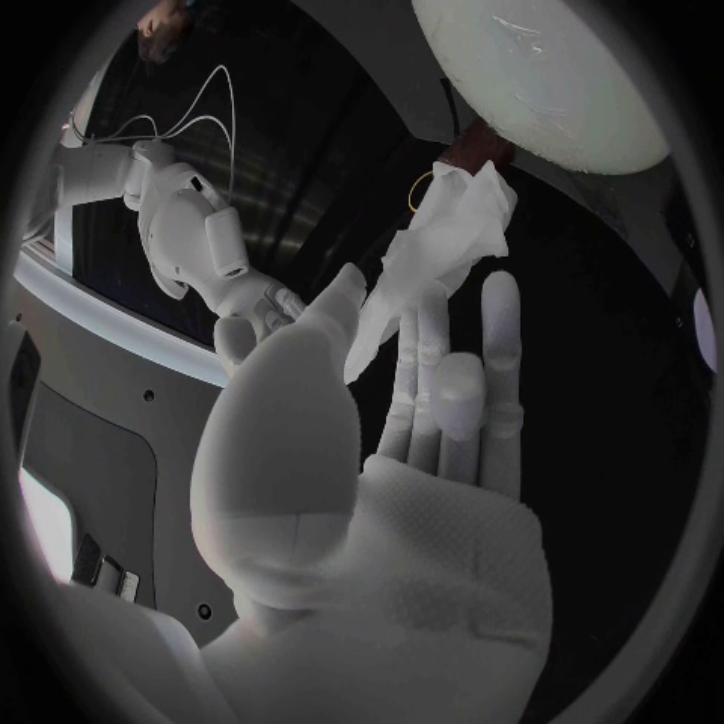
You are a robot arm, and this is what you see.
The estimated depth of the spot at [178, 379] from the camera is 981mm.
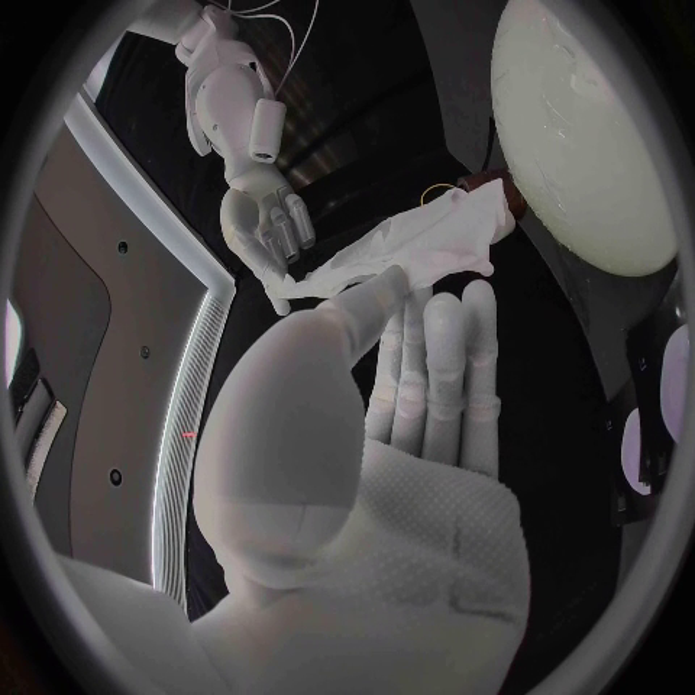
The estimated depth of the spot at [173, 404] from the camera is 861mm.
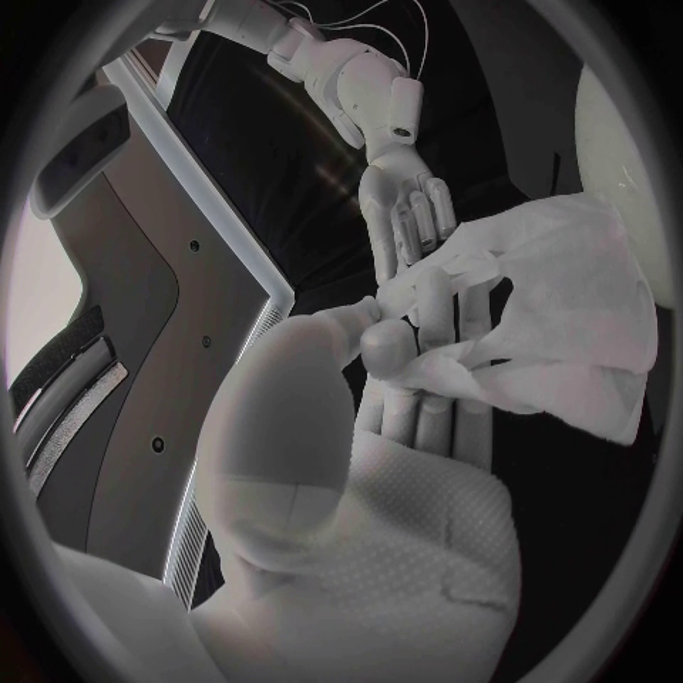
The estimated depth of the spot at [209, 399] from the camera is 971mm.
